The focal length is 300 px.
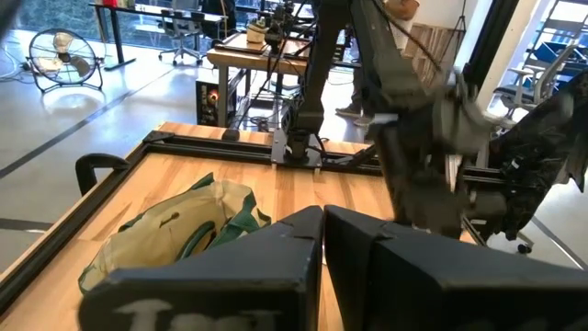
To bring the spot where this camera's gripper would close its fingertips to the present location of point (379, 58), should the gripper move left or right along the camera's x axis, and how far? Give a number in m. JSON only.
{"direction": "right", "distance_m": 0.095}

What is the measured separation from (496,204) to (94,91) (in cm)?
389.1

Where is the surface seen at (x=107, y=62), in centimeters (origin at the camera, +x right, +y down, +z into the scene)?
(-261.6, -148.1, 410.2)

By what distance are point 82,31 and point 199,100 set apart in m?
2.979

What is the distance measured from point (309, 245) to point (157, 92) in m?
3.952

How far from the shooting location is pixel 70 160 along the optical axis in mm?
2136

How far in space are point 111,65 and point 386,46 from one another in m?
4.713

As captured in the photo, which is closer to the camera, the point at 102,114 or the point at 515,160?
the point at 515,160

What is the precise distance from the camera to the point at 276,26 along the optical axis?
1789 mm

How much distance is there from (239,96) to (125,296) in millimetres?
3151

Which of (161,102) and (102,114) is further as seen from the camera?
(161,102)

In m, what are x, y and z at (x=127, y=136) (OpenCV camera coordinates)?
(-1.461, -0.277, 2.562)

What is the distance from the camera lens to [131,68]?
4210 millimetres

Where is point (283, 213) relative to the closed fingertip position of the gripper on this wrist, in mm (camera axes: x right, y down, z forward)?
(-35, 70, 480)

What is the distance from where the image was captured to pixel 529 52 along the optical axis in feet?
11.921

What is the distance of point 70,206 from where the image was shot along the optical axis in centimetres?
173.4

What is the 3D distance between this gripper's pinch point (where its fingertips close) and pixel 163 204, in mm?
313

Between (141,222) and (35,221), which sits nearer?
(141,222)

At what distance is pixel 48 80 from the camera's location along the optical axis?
10.647 feet

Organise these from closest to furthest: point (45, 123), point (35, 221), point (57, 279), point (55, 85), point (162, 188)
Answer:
point (57, 279) < point (162, 188) < point (35, 221) < point (45, 123) < point (55, 85)

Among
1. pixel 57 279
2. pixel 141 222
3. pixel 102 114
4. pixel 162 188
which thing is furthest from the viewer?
pixel 102 114

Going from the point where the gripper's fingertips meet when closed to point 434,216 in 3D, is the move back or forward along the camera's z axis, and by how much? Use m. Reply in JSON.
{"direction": "forward", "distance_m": 0.204}

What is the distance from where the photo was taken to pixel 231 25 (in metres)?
4.245

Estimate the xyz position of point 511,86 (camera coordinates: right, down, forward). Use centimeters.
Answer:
(259.8, -98.4, 355.0)

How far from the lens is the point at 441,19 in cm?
452.4

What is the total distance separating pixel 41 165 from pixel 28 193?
1.146 ft

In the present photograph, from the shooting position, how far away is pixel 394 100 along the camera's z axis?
348 millimetres
